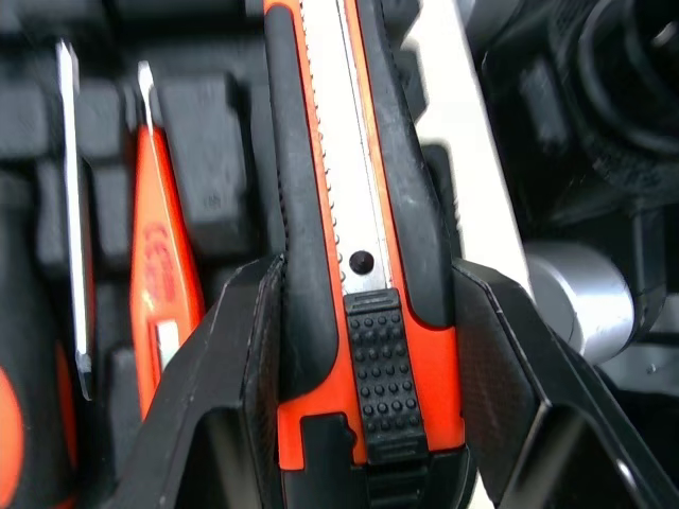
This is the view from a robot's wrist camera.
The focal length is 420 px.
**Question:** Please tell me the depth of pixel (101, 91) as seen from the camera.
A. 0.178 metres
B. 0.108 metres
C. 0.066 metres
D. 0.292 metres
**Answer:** B

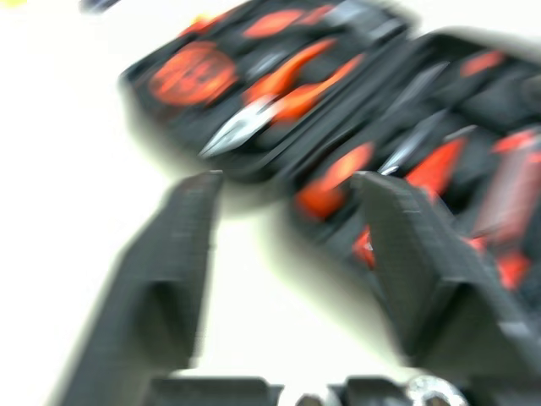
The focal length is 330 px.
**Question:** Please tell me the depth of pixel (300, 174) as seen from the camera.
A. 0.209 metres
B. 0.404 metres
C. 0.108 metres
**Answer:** A

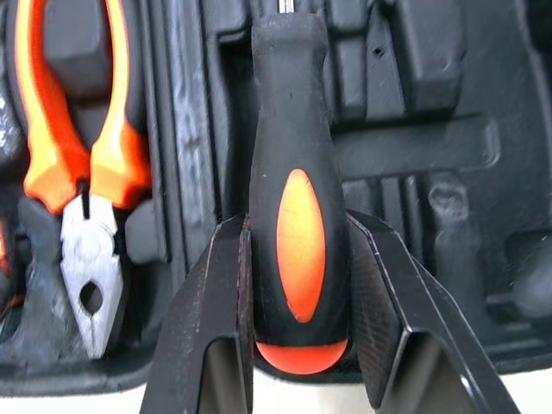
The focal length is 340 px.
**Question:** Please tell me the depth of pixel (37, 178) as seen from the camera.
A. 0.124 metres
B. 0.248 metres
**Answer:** A

